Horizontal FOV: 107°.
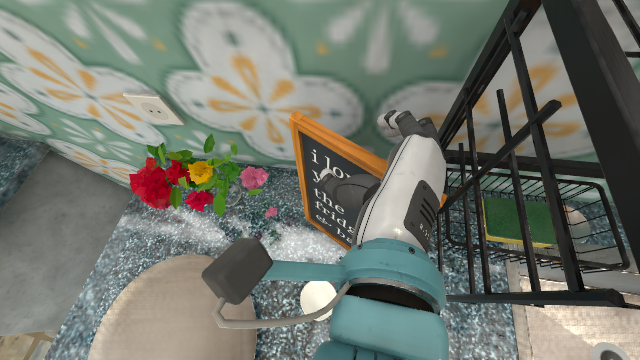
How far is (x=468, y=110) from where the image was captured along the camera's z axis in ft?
0.74

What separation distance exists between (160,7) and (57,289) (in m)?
1.21

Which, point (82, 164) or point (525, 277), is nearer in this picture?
point (525, 277)

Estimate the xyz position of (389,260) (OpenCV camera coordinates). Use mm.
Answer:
(38, 44, 130)

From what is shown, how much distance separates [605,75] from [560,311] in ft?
2.57

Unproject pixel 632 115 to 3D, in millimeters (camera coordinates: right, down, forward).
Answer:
(125, -26, 96)

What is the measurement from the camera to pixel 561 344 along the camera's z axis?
1.883 feet

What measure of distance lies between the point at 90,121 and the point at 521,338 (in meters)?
1.07

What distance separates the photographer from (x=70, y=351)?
508 mm

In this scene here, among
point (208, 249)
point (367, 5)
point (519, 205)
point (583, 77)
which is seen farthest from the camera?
point (208, 249)

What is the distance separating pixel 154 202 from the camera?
1.315 ft

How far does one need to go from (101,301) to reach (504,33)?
83.8 cm

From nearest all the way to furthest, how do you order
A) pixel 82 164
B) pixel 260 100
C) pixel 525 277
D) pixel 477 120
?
pixel 477 120 → pixel 260 100 → pixel 525 277 → pixel 82 164

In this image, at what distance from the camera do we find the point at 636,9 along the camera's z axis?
223 millimetres

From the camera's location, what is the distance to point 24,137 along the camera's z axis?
2.628ft

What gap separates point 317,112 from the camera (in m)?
0.43

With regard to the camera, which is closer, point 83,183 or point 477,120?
point 477,120

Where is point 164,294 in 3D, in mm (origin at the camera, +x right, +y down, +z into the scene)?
(-348, 256, 537)

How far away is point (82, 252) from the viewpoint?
100.1cm

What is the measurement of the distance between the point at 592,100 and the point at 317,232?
0.50 meters

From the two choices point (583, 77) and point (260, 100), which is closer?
point (583, 77)

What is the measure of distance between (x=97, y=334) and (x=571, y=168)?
2.965 ft

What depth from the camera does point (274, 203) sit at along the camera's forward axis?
611 mm
